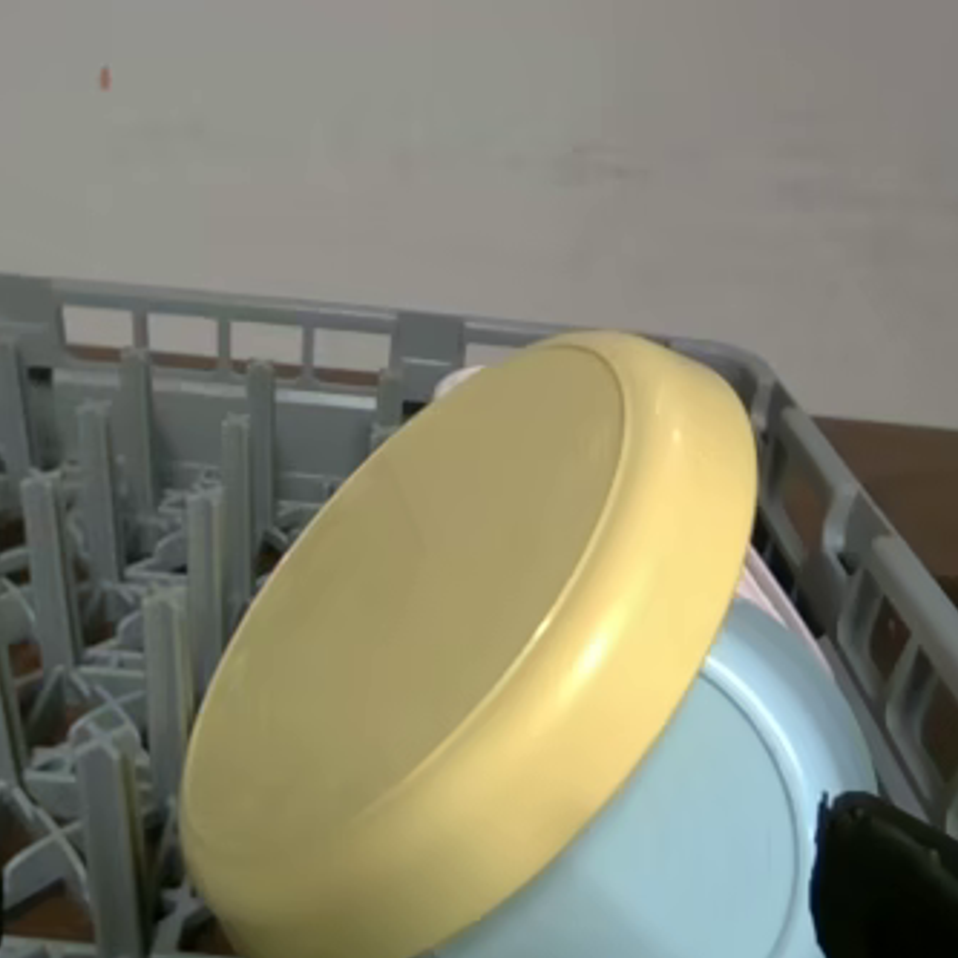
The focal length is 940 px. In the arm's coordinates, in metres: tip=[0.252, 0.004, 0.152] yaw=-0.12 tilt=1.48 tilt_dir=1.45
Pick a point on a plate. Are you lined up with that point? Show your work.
Plate: pixel (473, 648)
Spot straight below the gripper: below the picture
Error right in the picture ≈ 0.019 m
Error up in the picture ≈ 0.078 m
Picture right, in the arm's axes = (cos(yaw), sin(yaw)) = (cos(-0.12), sin(-0.12)) = (0.993, -0.120)
Picture up, in the arm's axes = (-sin(yaw), cos(yaw)) = (0.120, 0.993)
Move = error right · picture right + error up · picture up = 0.019 · (0.993, -0.120) + 0.078 · (0.120, 0.993) = (0.028, 0.075) m
Goal = tip + move = (0.252, 0.004) + (0.028, 0.075) = (0.280, 0.079) m
Distance to move = √(0.028² + 0.075²) = 0.080 m
Lined up (within 0.02 m)? 0.080 ≥ 0.02, so no
